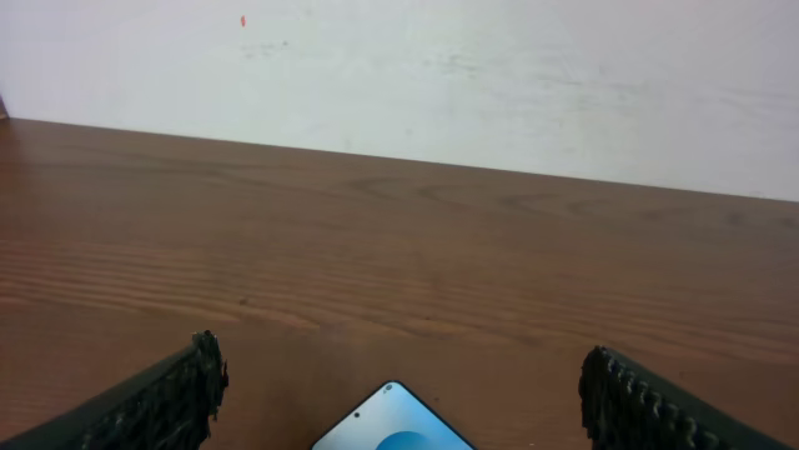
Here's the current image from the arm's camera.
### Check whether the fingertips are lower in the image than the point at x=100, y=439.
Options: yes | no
no

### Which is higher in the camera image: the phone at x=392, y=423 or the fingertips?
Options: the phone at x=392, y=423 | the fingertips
the fingertips

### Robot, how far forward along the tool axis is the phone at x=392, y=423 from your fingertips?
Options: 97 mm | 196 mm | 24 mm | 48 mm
97 mm

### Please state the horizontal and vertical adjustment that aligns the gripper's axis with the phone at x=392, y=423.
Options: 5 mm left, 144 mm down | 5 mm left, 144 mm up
5 mm left, 144 mm down

